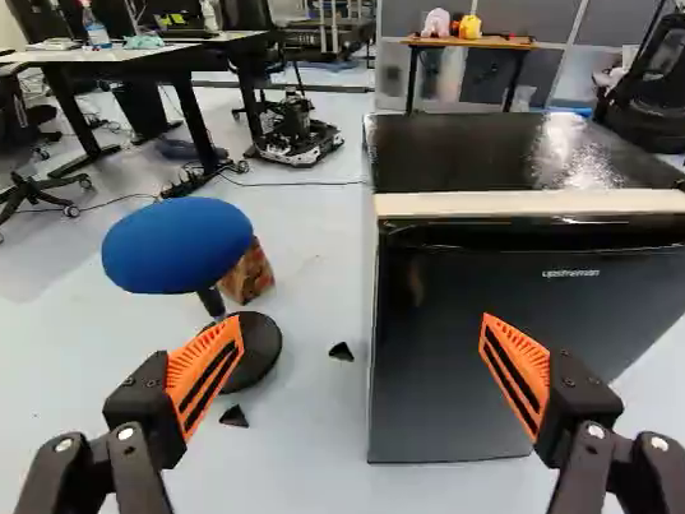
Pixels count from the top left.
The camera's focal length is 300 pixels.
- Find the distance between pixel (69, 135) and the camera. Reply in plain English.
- I'd estimate 2.88 m.
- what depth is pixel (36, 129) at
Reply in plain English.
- Pixel (36, 129) sits about 1.67 m away.
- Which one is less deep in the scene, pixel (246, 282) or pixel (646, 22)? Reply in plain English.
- I'd say pixel (246, 282).
